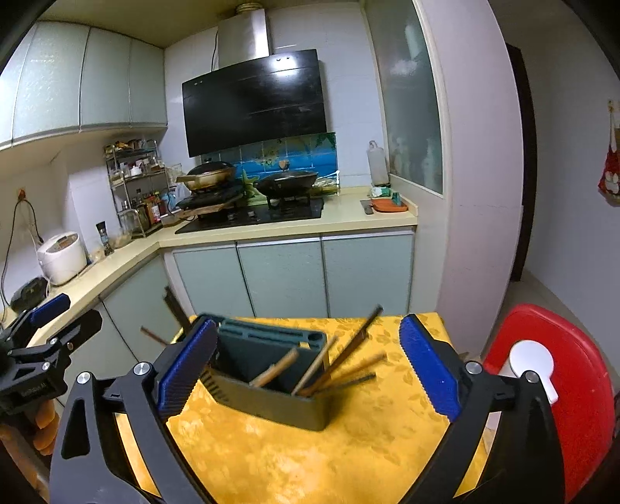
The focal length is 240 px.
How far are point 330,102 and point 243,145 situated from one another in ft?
1.938

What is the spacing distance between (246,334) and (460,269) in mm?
672

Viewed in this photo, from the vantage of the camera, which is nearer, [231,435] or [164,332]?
[231,435]

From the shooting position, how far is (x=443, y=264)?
25.82 inches

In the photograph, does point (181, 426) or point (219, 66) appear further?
point (219, 66)

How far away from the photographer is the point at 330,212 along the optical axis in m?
1.052

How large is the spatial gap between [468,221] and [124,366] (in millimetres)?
1369

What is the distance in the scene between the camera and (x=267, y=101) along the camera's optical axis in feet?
3.616

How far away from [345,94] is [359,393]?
1434 millimetres

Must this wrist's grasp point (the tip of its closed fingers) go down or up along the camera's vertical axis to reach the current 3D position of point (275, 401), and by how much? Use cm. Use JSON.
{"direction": "down", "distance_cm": 15.8}

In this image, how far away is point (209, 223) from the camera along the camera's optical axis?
44.25 inches

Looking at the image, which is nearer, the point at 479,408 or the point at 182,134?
the point at 479,408

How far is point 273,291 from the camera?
107.4 centimetres

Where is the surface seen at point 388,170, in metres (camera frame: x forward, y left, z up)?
(1.246, -0.458, 0.479)

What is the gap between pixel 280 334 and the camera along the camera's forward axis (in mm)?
297

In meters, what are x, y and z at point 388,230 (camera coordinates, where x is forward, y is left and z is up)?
(0.910, -0.322, 0.095)

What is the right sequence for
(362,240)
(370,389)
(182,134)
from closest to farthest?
(370,389) < (362,240) < (182,134)

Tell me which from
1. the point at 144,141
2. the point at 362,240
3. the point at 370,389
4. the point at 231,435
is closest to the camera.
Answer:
the point at 231,435

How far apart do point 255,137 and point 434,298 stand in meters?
1.178

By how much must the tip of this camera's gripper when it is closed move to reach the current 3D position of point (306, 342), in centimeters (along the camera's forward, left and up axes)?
(15.1, 0.3, -7.1)

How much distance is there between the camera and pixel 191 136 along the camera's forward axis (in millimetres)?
1199

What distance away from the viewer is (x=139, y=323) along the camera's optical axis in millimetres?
846

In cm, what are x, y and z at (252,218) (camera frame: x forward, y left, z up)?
(109.2, 25.9, 16.6)

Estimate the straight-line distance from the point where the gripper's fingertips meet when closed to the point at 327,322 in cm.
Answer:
43.8

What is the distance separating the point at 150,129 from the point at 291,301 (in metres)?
1.413

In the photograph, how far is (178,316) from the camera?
0.238m

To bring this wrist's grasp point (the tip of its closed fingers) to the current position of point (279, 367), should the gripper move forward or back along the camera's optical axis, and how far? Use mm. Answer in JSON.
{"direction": "forward", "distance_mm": 83}
